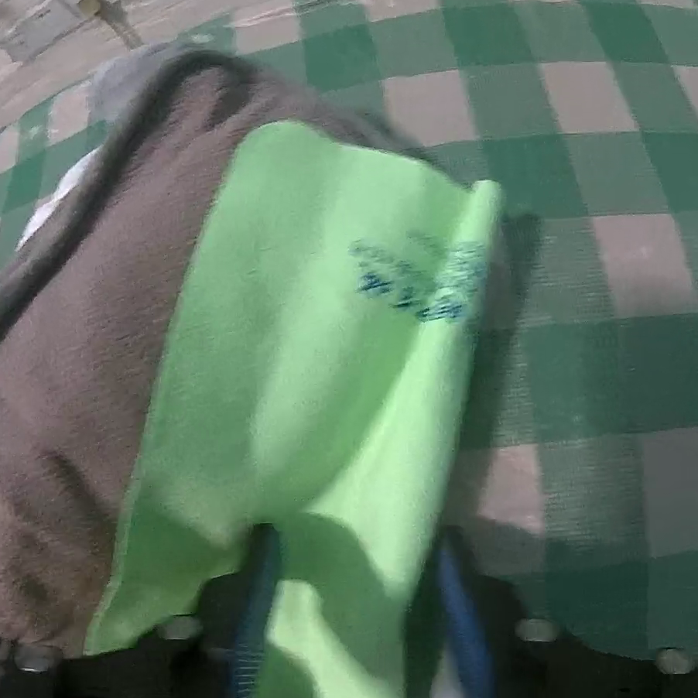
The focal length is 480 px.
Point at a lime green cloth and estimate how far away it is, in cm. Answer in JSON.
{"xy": [309, 395], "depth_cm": 10.6}
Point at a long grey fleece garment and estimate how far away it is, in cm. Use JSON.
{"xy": [16, 447], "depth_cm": 8.9}
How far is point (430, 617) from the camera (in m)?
0.12
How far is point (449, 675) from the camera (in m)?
0.12
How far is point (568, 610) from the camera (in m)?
0.11
